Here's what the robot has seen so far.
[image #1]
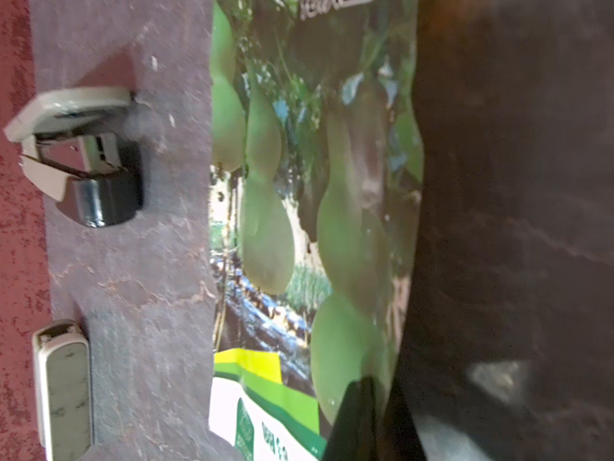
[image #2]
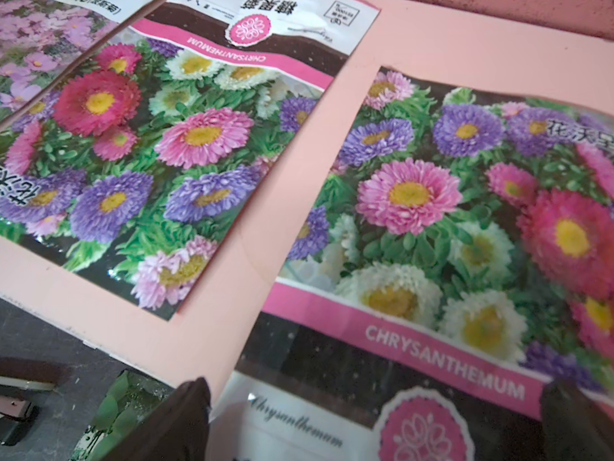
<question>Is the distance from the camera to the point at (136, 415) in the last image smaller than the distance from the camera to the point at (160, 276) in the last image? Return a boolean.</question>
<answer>false</answer>
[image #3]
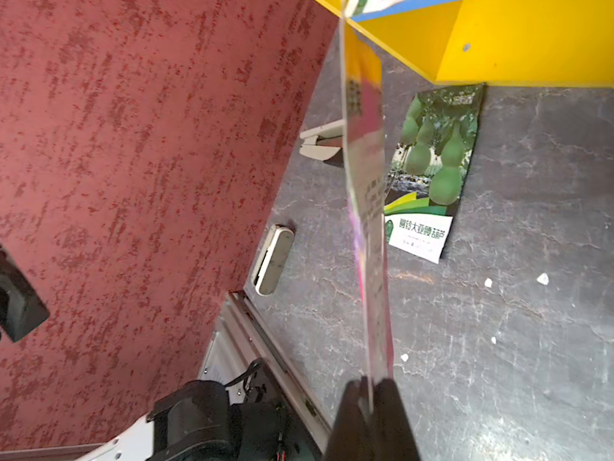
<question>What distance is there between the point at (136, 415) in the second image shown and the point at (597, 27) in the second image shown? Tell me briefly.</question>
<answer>The distance is about 62.5 centimeters.</answer>
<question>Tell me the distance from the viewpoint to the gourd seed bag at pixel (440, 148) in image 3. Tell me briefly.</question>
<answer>Roughly 39.1 centimeters from the viewpoint.</answer>
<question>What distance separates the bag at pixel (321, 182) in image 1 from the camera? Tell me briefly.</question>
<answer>It's 10.2 centimeters away.</answer>
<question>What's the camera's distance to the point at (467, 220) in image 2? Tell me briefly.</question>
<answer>Depth: 12.2 centimeters.</answer>
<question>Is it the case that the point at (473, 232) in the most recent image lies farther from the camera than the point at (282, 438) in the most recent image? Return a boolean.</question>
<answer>false</answer>
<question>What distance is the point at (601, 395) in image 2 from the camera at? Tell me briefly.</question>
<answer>It's about 9.6 centimeters away.</answer>
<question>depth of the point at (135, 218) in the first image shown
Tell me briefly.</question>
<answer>Estimated at 23.4 centimeters.</answer>
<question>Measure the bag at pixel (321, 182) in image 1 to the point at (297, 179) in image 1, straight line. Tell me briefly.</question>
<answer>The distance is about 1.1 centimeters.</answer>
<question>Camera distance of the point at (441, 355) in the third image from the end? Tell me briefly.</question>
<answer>I'd estimate 9.4 centimeters.</answer>
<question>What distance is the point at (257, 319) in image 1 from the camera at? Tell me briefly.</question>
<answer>Its depth is about 14.0 centimeters.</answer>
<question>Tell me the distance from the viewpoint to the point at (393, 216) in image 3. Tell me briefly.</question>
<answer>Its depth is about 43.3 centimeters.</answer>
